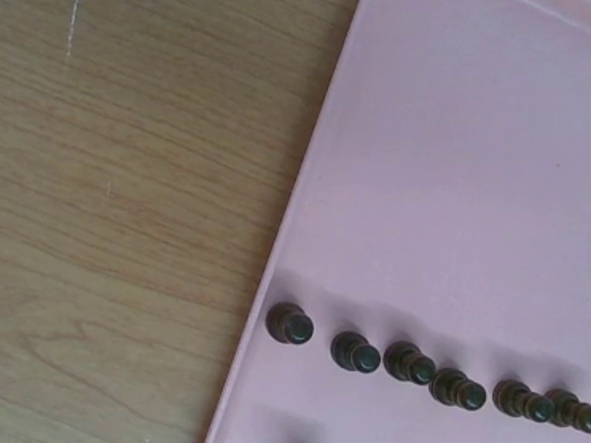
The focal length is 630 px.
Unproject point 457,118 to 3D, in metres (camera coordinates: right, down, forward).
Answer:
(0.069, -0.043, 0.267)

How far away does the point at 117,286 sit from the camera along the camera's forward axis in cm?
23.7

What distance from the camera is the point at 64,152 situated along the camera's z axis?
237mm

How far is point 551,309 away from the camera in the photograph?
0.269 meters

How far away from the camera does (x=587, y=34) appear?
28.0cm

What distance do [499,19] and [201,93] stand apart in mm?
132

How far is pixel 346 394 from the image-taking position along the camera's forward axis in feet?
0.817

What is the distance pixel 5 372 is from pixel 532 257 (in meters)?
0.219

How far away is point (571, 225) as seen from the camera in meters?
0.274

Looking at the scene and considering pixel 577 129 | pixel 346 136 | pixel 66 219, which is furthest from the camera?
pixel 577 129

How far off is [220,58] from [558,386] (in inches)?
7.85

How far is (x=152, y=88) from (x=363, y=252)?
0.346 feet

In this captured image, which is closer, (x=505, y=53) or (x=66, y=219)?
(x=66, y=219)

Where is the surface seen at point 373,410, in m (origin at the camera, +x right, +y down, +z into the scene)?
(0.032, 0.077, 0.251)

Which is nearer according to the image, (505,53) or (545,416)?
(545,416)

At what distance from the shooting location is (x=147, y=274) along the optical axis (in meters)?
0.240

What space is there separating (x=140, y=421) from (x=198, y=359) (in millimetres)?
32

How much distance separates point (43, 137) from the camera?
9.30 inches

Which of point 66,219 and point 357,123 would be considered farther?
point 357,123

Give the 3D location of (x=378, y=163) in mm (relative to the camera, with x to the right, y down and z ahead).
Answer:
(34, -23, 259)

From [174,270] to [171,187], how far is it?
0.032 m

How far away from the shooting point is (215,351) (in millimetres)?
243

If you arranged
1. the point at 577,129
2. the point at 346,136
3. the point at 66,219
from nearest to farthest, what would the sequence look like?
1. the point at 66,219
2. the point at 346,136
3. the point at 577,129
